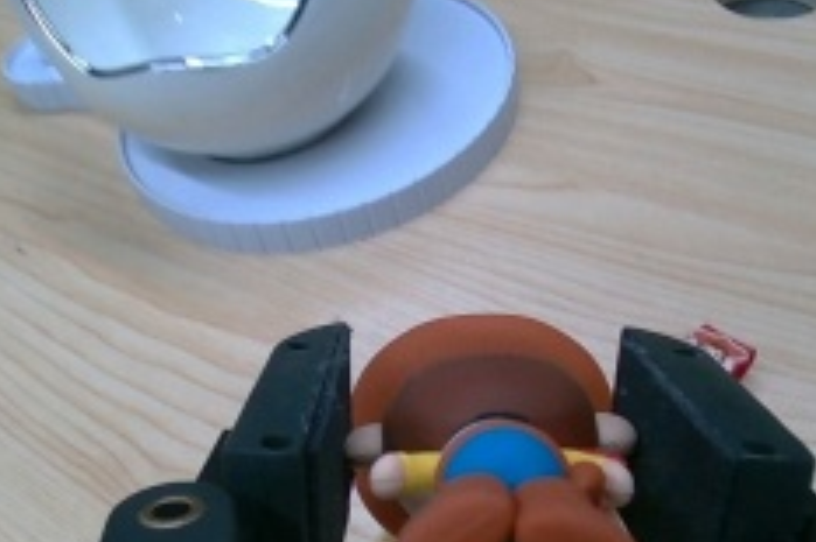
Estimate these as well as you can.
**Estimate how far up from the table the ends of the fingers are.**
~98 millimetres

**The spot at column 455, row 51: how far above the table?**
~15 millimetres

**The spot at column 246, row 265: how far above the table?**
~0 millimetres

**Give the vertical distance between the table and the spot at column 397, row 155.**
~15 millimetres

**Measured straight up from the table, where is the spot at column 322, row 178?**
~15 millimetres

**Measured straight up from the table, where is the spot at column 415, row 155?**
~15 millimetres

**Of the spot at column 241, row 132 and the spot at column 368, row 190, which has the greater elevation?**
the spot at column 241, row 132

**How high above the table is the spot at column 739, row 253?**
~0 millimetres

